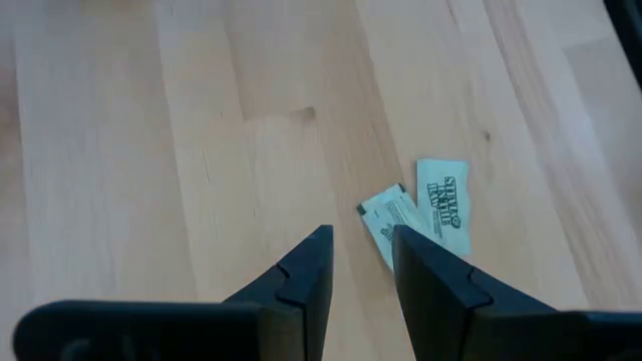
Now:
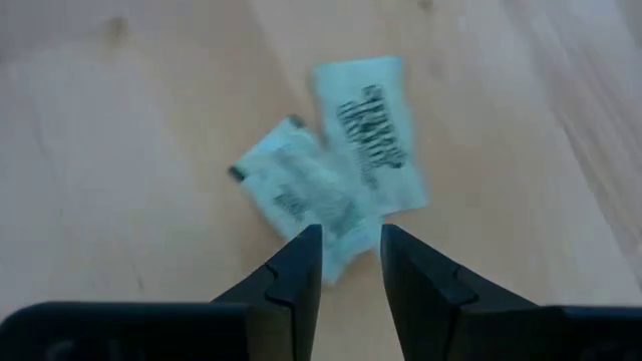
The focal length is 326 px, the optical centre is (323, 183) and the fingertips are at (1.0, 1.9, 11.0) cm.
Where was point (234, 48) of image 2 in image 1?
[373, 138]
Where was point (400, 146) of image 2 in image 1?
[459, 216]
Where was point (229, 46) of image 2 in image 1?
[370, 137]
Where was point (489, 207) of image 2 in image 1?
[508, 263]
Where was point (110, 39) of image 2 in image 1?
[305, 121]
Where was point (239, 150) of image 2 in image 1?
[364, 198]
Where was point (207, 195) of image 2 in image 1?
[340, 224]
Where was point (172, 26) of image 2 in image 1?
[341, 119]
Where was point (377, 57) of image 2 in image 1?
[455, 161]
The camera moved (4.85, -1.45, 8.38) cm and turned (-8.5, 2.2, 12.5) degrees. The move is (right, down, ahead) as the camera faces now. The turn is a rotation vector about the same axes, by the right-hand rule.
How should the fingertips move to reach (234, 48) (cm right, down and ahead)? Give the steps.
Same point in image 1: (373, 138)
Lens distortion: small
With the camera's turn undone = (373, 138) rotated by (8.5, -2.2, -12.5) degrees = (345, 79)
Parallax in x = 345 − 234 = 111 px
Pixels from centre = 345 − 323 = 22 px
Depth = (focal length × move right − pixels from centre × move ahead) / parallax = (326 × 4.85 − 22 × 8.38) / 111 = (1581.1 − 184.36) / 111 = 1396.74 / 111 = 12.6 cm
Right of the camera = (x − centre x) × depth / focal length = (234 − 323) × 12.6 / 326 = -3.4 cm
Down from the camera = (y − centre y) × depth / focal length = (48 − 183) × 12.6 / 326 = -5.2 cm
Offset = (right, down, depth) − fingertips = (-3.4, -5.2, 12.6) − (1.0, 1.9, 11.0) = (-4.4, -7.1, 1.6) cm
Would the fingertips close on that exact spot? no
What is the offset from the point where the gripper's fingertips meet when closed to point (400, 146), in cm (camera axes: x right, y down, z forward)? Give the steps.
Same point in image 1: (459, 216)
Lens distortion: small
With the camera's turn undone = (459, 216) rotated by (8.5, -2.2, -12.5) degrees = (444, 139)
Parallax in x = 444 − 400 = 44 px
Pixels from centre = 444 − 323 = 121 px
Depth = (focal length × move right − pixels from centre × move ahead) / parallax = (326 × 4.85 − 121 × 8.38) / 44 = (1581.1 − 1013.98) / 44 = 567.12 / 44 = 12.9 cm
Right of the camera = (x − centre x) × depth / focal length = (400 − 323) × 12.9 / 326 = 3.0 cm
Down from the camera = (y − centre y) × depth / focal length = (146 − 183) × 12.9 / 326 = -1.5 cm
Offset = (right, down, depth) − fingertips = (3.0, -1.5, 12.9) − (1.0, 1.9, 11.0) = (2.0, -3.4, 1.9) cm
Would the fingertips close on that exact spot? no
